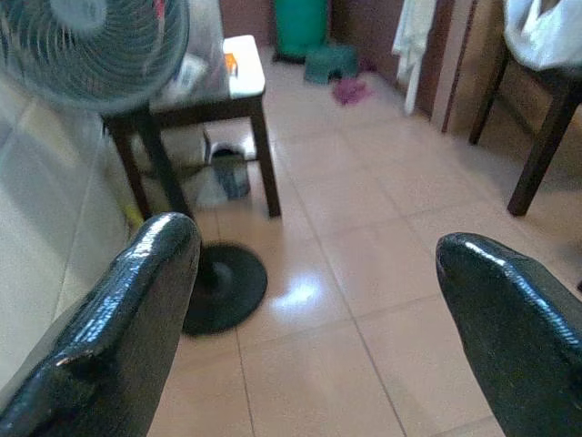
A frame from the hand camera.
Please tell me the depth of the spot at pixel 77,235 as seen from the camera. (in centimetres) 76.9 cm
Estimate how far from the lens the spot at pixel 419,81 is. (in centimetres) 146.1 cm
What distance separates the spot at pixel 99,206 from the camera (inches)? 35.5 in
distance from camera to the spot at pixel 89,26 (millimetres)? 450 mm
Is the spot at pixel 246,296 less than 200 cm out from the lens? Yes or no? Yes
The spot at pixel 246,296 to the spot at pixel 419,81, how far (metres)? 1.095 m
